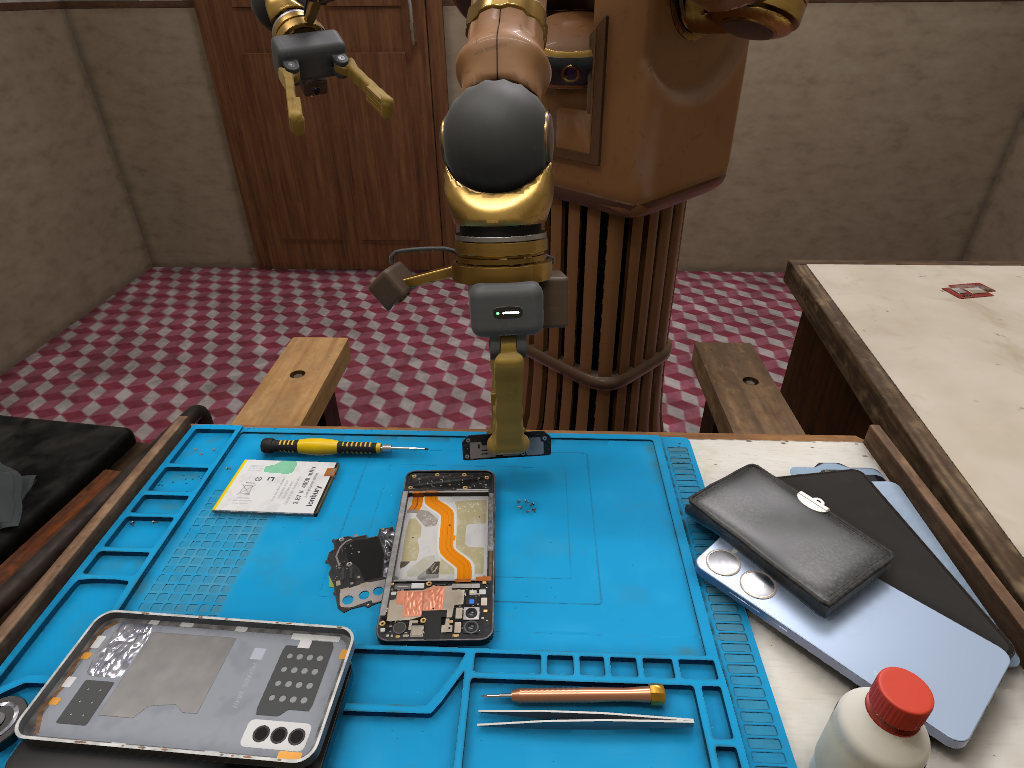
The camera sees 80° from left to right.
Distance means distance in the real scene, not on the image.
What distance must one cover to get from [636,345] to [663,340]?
0.088m

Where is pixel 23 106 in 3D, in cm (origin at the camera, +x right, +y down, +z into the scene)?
(-173.6, -98.6, 217.1)

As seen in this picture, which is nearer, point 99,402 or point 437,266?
point 99,402

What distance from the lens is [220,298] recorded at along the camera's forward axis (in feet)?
8.564

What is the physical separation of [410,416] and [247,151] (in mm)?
1519

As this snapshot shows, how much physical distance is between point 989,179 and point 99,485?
3.245m

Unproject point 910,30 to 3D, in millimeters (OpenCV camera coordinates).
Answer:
(1484, -1316, 2276)

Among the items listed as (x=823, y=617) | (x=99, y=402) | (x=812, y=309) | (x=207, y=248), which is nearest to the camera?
(x=823, y=617)

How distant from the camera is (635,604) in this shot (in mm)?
398

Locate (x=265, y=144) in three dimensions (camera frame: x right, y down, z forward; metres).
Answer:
(-1.030, -1.000, 2.553)

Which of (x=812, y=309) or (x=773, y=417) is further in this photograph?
(x=812, y=309)

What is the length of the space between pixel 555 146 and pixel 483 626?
0.710 m

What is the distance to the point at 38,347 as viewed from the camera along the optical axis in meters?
2.253

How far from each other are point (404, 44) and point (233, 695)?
2.499 meters

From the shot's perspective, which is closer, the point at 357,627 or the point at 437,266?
the point at 357,627

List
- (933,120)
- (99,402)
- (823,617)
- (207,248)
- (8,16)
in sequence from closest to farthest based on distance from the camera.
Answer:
(823,617) < (99,402) < (8,16) < (933,120) < (207,248)

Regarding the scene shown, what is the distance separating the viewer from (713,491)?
0.451 metres

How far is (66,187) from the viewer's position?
2.375m

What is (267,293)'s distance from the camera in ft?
8.695

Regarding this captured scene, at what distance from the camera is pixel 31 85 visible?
220.4 cm

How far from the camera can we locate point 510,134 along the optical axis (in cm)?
36.6

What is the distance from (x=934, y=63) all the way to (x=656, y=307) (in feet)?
7.125

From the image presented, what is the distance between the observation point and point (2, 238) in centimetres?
209.4
